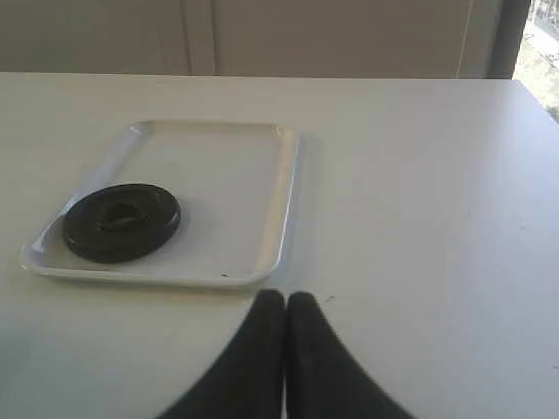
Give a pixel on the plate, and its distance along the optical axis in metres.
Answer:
(120, 222), 0.409 metres

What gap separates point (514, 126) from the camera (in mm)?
541

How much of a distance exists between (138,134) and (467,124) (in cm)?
36.1

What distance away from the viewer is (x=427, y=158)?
492 mm

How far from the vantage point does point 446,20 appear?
753 millimetres

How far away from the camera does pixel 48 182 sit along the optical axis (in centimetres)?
48.9

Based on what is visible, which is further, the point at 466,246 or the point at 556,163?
the point at 556,163

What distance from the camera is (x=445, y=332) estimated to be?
12.49 inches

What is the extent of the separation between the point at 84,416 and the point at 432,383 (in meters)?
0.192

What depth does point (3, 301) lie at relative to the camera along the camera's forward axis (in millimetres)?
361

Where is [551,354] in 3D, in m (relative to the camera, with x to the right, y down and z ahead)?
(0.159, 0.085, 0.300)

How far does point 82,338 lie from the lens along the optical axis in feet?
1.077

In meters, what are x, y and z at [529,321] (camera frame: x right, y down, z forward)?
(0.157, 0.070, 0.321)

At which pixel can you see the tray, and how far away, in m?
[236, 175], 0.484 m

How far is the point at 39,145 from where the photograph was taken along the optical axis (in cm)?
55.6

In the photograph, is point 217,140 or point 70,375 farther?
point 217,140

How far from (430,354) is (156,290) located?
18.7 centimetres

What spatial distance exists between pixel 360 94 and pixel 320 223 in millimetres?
271

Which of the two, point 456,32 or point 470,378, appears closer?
point 470,378
